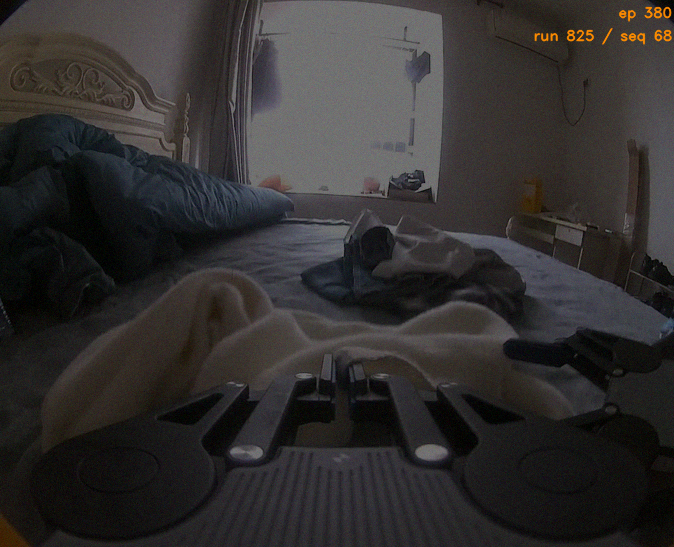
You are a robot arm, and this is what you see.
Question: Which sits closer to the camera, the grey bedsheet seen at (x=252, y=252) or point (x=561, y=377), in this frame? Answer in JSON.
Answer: {"estimate": "point (x=561, y=377)"}

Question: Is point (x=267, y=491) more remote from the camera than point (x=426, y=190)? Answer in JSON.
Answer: {"estimate": false}

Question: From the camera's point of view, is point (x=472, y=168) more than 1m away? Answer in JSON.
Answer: {"estimate": true}

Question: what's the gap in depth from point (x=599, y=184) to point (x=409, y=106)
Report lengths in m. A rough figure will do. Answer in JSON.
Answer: {"estimate_m": 0.9}

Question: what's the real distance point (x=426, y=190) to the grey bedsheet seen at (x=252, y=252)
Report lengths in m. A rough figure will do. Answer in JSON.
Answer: {"estimate_m": 1.8}

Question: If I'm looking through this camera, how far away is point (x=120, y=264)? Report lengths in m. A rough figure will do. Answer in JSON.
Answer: {"estimate_m": 0.6}

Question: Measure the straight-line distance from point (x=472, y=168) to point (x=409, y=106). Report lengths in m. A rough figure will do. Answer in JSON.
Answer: {"estimate_m": 1.0}

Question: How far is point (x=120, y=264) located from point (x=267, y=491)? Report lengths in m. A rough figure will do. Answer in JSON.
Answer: {"estimate_m": 0.7}

